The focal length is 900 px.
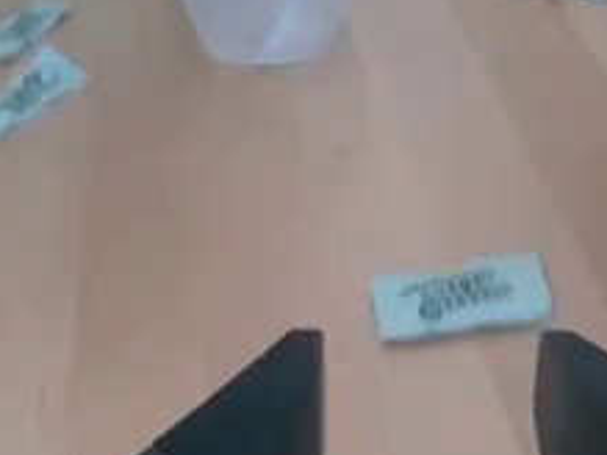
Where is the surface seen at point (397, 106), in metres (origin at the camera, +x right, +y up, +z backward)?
(0.043, 0.054, -0.408)

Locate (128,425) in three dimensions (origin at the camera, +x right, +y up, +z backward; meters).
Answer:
(-0.057, -0.065, -0.299)

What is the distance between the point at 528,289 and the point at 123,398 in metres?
0.14

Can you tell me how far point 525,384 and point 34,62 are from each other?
0.33 meters

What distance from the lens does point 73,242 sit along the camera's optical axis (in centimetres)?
37.4

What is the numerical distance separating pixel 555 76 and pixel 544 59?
0.01 meters

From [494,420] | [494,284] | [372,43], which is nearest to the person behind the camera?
[494,420]

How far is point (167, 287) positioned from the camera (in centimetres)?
34.5

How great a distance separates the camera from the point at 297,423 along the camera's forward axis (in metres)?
0.08

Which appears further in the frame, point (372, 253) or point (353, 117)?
point (353, 117)

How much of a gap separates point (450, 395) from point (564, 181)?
0.11 metres

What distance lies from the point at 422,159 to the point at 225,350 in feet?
0.40

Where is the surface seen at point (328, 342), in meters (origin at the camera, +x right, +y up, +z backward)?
(0.009, -0.040, -0.311)

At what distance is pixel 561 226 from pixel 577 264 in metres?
0.02

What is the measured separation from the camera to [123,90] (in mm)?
457

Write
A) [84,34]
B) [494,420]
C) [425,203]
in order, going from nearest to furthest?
[494,420]
[425,203]
[84,34]

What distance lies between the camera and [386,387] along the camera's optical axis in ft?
0.96

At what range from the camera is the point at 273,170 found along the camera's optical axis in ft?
1.28

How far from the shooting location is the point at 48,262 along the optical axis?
14.47 inches

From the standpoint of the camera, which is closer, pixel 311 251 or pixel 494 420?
pixel 494 420

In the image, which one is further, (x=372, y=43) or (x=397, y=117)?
(x=372, y=43)

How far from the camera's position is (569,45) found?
0.42 m

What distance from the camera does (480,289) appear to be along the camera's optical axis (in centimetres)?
31.7
